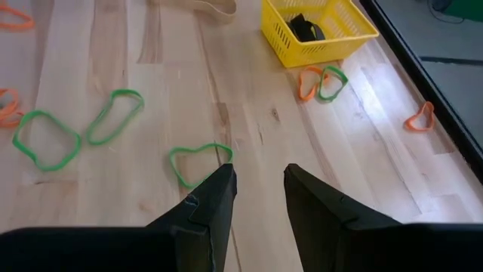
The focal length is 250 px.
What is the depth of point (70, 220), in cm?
20.6
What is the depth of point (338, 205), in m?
0.069
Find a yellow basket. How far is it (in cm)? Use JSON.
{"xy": [348, 29], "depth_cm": 39.3}
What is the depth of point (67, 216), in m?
0.207
